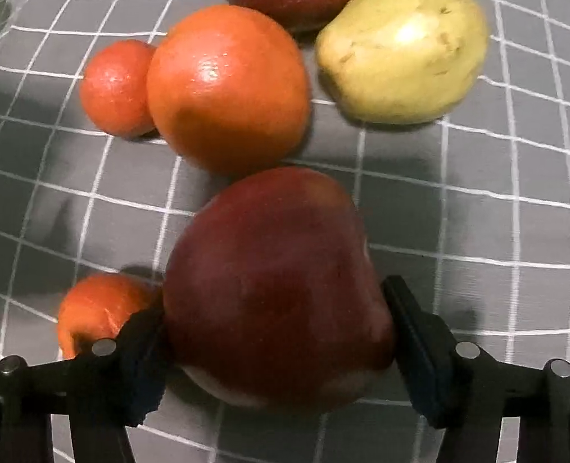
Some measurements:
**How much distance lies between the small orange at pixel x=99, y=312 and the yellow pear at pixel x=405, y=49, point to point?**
about 5.3 inches

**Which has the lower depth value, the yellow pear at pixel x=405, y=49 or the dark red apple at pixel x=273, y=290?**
the dark red apple

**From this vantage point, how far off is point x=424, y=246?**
about 5.5 inches

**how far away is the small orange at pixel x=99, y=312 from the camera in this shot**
about 4.0 inches

